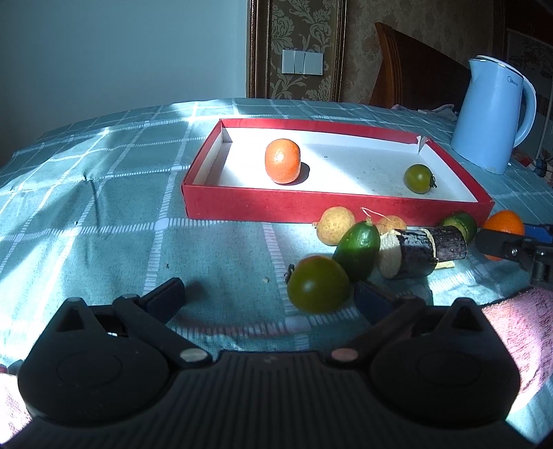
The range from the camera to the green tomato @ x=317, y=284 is 131 millimeters.
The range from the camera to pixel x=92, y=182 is 262 millimeters.
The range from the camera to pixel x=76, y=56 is 516 millimeters.
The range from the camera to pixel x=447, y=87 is 1160 millimeters.
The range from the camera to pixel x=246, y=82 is 769 millimeters.
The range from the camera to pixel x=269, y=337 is 130 millimeters.
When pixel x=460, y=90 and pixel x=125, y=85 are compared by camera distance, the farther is pixel x=460, y=90.
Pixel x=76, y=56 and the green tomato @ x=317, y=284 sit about 921 millimeters from each other.
